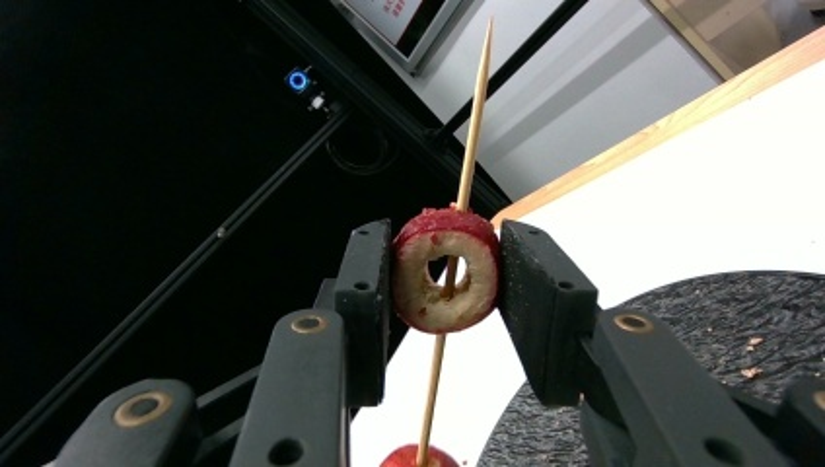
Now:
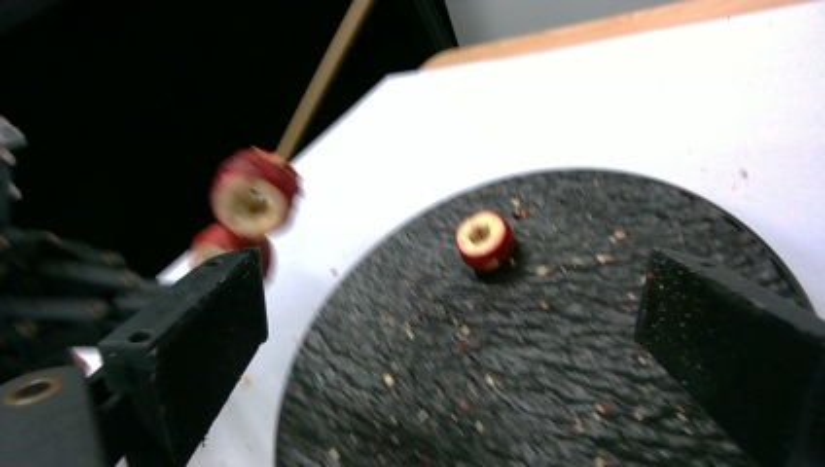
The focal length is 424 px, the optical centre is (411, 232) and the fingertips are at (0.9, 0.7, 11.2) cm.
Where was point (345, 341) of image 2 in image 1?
out of view
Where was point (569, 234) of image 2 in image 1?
[699, 356]
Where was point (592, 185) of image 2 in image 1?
[696, 296]
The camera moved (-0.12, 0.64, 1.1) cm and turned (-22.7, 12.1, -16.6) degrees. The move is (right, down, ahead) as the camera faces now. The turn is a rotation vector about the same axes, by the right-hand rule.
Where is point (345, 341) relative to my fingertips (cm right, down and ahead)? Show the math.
Same point in image 1: out of view, so can't triangulate
Estimated depth ≈ 22.4 cm
Right of the camera = (x - centre x) * depth / focal length = (345 - 411) * 22.4 / 424 = -3.5 cm
Down from the camera = (y - centre y) * depth / focal length = (341 - 232) * 22.4 / 424 = 5.8 cm
From the fingertips = (right, down, depth) - fingertips = (-3.5, 5.8, 22.4) - (0.9, 0.7, 11.2) = (-4.4, 5.1, 11.2) cm
Would closing now pinch that exact spot? no
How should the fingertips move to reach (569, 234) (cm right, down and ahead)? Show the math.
Same point in image 1: (699, 356)
Lens distortion: small, but the point shifts too little to triangulate reliably
Estimated depth ≈ 20.4 cm
Right of the camera = (x - centre x) * depth / focal length = (569 - 411) * 20.4 / 424 = 7.6 cm
Down from the camera = (y - centre y) * depth / focal length = (234 - 232) * 20.4 / 424 = 0.1 cm
From the fingertips = (right, down, depth) - fingertips = (7.6, 0.1, 20.4) - (0.9, 0.7, 11.2) = (6.7, -0.6, 9.2) cm
Would closing now pinch that exact spot? no
